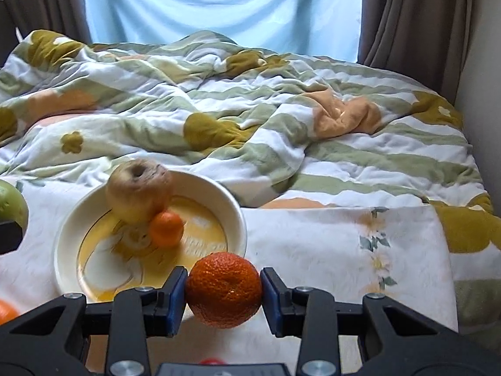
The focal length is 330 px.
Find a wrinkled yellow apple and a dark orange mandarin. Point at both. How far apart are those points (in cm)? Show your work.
Wrinkled yellow apple: at (138, 191), depth ≈ 31.1 cm
Dark orange mandarin: at (224, 295), depth ≈ 11.9 cm
Offset in the image plane ≈ 9.2 cm
Depth offset = 31.1 − 11.9 = 19.2 cm
Distance = √(offset in the image plane² + depth offset²) = √(9.2² + 19.2²) = 21.3 cm
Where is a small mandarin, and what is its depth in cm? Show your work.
Position in the image: (166, 228)
Edges: (158, 248), (173, 211)
Size in the image = √((173 − 158)² + (248 − 211)²) = 40 px
Real size ≈ 4.0 cm
Depth = focal length × real size ÷ size in the image = 330 × 4.0 ÷ 40 = 33.0 cm
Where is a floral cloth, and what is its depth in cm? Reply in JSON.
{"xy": [327, 243], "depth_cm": 33.2}
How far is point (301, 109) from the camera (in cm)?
75.7
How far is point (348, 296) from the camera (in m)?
0.286
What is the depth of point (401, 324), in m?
0.076
